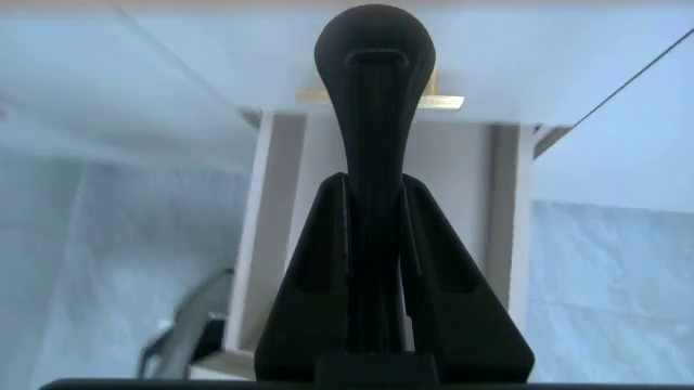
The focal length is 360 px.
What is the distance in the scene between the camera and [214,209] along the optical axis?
3.586 ft

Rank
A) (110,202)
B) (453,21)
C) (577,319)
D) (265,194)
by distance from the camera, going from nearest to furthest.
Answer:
(453,21), (265,194), (577,319), (110,202)

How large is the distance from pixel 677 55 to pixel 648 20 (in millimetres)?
60

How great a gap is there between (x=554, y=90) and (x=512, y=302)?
23.4cm

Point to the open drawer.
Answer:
(280, 217)

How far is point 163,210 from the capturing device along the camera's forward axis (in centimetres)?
112.9

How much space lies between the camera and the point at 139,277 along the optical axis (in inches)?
43.47

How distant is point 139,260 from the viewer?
1113 mm

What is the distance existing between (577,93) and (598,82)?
0.021m

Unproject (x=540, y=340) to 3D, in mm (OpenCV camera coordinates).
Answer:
(469, 352, 842)

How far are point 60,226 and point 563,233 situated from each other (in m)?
1.430

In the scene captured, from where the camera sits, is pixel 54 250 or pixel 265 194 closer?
pixel 265 194

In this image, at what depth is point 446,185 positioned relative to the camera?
57.6 centimetres

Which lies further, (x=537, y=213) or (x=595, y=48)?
(x=537, y=213)

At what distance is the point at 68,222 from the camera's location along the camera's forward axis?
1.117 m

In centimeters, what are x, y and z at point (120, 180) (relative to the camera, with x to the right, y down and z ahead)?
(-74.4, -4.6, 117.4)

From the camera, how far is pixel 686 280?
2.566 ft

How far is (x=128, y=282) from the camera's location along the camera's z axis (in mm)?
1111
